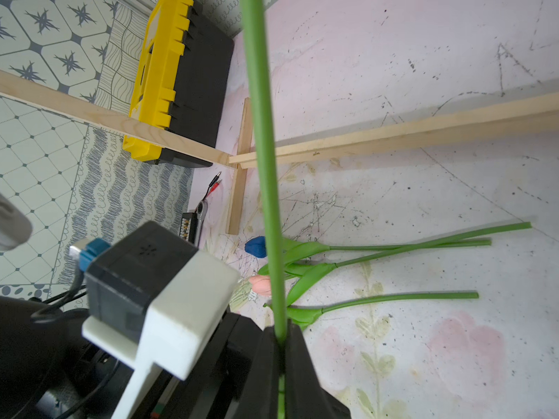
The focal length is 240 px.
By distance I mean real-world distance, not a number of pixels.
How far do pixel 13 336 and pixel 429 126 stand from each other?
311mm

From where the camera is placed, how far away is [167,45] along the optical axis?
0.50m

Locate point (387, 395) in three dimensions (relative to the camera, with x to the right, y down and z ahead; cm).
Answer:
(11.2, 18.0, 24.7)

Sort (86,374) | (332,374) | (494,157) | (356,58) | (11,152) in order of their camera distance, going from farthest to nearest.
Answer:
(11,152) > (356,58) > (332,374) > (494,157) > (86,374)

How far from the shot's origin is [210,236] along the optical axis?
1.839ft

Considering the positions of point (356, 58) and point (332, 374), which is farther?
point (356, 58)

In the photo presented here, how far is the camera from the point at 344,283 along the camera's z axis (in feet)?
0.99

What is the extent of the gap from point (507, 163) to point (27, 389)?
359 millimetres

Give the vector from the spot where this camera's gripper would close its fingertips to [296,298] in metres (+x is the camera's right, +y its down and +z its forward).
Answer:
(0.024, 0.069, 0.242)

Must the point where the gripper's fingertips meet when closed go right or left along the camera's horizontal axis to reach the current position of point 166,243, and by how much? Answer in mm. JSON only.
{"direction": "left", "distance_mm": 44}

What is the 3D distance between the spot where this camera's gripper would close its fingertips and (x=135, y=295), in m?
0.06

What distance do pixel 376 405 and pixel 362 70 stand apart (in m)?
0.38

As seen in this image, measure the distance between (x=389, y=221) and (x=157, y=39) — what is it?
0.57 m

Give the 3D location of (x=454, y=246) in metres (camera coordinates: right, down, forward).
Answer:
(0.165, 0.032, 0.223)

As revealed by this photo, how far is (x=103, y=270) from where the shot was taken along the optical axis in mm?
72

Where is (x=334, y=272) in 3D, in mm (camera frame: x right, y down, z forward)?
(73, 78, 312)

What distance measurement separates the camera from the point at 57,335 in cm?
13.2

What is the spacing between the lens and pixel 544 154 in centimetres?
19.1

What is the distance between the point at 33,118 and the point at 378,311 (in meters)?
0.74

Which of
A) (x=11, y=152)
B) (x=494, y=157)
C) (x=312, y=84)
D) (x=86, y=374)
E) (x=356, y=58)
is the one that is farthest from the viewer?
(x=11, y=152)

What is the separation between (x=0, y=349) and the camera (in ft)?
0.35

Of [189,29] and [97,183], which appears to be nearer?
[189,29]

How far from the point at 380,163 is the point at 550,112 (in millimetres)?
141

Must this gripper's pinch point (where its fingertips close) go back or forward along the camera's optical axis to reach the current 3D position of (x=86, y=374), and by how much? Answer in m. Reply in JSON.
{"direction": "forward", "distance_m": 0.044}

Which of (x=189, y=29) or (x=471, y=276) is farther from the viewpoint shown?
(x=189, y=29)

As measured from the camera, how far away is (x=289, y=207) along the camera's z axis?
388 mm

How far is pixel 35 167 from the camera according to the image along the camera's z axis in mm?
500
